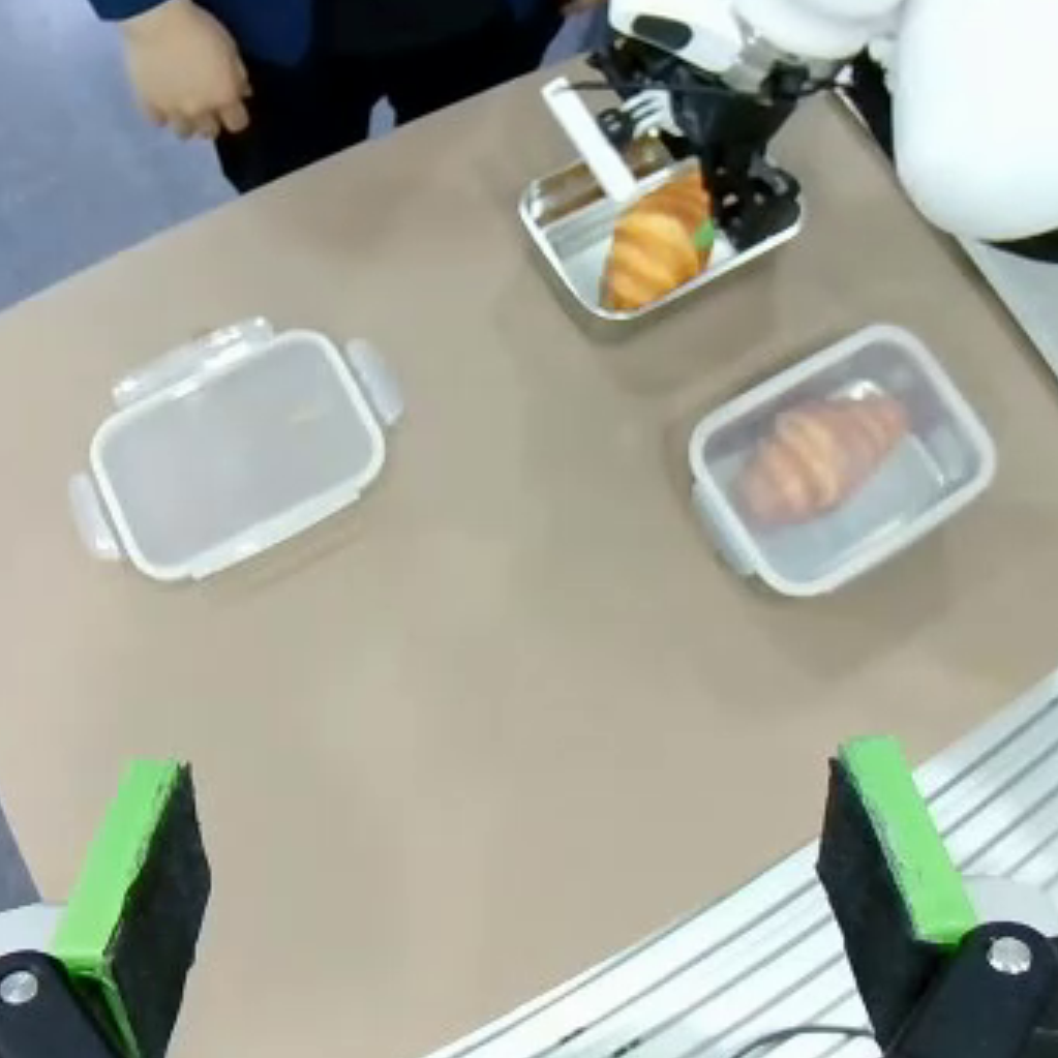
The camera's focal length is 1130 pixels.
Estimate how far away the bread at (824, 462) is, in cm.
75.3
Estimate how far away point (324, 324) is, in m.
0.786
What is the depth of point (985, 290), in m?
0.818
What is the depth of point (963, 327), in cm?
80.5
